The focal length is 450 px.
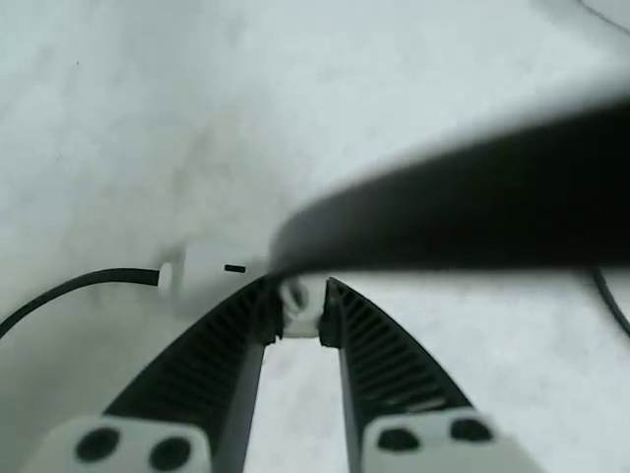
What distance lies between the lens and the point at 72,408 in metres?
0.16

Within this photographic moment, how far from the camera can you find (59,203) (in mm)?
169

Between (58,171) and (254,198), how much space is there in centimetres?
7.5

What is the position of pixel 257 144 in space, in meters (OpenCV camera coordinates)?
(-0.020, -0.032, 0.169)

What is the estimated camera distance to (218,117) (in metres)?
0.17

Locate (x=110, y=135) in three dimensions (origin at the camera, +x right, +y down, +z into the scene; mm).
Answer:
(-76, -36, 171)

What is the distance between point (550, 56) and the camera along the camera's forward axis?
6.82 inches

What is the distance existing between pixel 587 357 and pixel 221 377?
0.14 metres

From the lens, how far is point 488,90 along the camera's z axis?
17.1 centimetres

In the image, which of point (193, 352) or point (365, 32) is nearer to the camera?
point (193, 352)

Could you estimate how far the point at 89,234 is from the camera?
16.8 centimetres

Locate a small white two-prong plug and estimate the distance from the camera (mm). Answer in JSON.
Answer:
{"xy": [202, 274], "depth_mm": 161}

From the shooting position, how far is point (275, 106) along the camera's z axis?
6.68 inches

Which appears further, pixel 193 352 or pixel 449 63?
pixel 449 63

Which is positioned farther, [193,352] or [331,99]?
[331,99]

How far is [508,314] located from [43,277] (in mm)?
171

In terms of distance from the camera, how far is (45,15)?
17.6 centimetres
